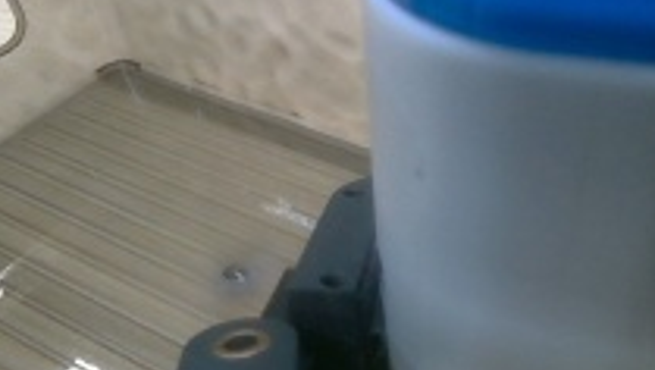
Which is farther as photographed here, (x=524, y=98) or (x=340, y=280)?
(x=340, y=280)

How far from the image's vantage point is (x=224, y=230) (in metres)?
0.243

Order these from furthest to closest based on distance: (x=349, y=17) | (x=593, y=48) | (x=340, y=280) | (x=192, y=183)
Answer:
(x=192, y=183) → (x=349, y=17) → (x=340, y=280) → (x=593, y=48)

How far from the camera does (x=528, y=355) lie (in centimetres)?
6.1

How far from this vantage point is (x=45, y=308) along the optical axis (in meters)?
0.229

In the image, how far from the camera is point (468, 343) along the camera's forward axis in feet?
0.208

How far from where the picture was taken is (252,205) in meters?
0.249

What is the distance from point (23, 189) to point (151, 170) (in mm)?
44

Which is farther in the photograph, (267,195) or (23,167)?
(23,167)

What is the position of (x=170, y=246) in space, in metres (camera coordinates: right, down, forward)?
(-0.050, 0.020, 0.241)

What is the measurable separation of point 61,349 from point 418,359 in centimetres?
17.3

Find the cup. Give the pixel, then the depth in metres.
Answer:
(590, 277), 0.054 metres

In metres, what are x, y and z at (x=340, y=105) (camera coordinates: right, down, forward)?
(0.006, -0.030, 0.262)

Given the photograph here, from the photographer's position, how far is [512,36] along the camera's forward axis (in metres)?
0.045

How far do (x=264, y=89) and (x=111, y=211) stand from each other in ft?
0.241

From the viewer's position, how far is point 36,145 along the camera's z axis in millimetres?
288

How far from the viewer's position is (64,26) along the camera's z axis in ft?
0.963

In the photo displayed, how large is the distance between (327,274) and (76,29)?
0.252 meters
